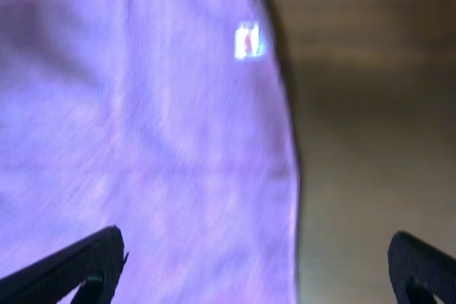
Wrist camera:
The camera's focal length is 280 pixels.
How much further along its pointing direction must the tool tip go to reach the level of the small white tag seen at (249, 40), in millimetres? 159mm
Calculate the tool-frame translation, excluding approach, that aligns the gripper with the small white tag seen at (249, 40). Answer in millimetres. Left: 5mm and up: 60mm
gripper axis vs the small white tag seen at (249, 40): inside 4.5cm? No
